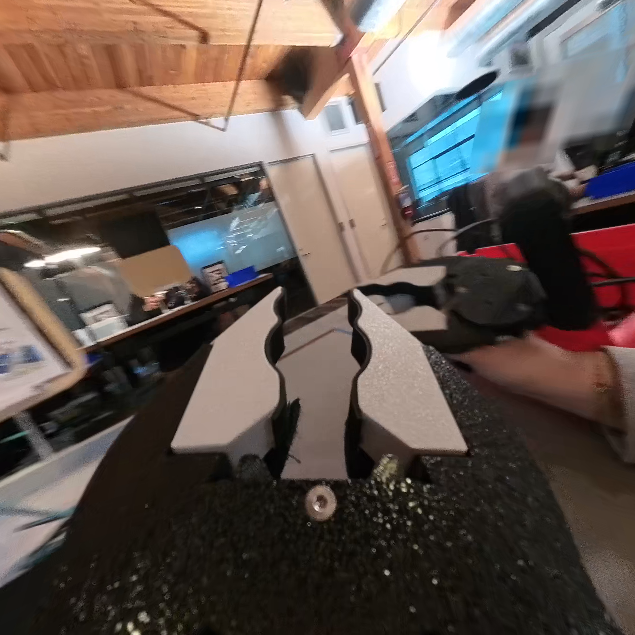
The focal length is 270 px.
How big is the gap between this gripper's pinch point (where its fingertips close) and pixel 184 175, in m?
4.293

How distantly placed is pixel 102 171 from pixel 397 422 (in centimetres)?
439.0

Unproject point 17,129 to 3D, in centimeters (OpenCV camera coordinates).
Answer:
(-311.2, -195.3, 276.3)

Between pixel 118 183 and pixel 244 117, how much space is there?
197.4 centimetres

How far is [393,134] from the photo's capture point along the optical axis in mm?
4916

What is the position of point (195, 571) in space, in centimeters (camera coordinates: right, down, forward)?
(-1.9, 4.0, 4.1)

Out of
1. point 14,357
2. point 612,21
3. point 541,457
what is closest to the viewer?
point 541,457

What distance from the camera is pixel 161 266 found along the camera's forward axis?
1.597m

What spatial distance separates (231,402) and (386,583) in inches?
1.96

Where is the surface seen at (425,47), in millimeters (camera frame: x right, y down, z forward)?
(1563, -3925, 3868)

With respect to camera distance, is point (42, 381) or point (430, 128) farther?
point (430, 128)

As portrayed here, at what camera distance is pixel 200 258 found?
12.375ft

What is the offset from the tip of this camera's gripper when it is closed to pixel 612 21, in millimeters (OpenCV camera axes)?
(4664, -4664, 4062)

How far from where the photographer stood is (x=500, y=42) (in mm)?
3958

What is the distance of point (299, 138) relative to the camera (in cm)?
431.5

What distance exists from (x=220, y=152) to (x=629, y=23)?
657.6cm

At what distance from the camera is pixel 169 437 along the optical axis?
64 mm

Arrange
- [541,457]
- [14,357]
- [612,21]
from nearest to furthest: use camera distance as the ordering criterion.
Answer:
1. [541,457]
2. [14,357]
3. [612,21]

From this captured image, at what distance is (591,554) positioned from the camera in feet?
0.490

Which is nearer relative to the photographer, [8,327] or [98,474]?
[98,474]

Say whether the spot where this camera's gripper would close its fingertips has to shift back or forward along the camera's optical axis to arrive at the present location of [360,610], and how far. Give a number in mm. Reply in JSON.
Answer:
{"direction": "back", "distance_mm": 114}

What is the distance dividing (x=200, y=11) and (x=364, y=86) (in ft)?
6.110

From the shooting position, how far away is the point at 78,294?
304.8 centimetres

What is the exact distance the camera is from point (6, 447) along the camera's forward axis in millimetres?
1715

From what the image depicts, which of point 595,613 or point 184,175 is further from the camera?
point 184,175

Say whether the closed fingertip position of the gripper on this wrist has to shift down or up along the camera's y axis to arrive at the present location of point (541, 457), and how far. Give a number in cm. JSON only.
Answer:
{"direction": "down", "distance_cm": 12.5}

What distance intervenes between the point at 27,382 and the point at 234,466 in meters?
0.523
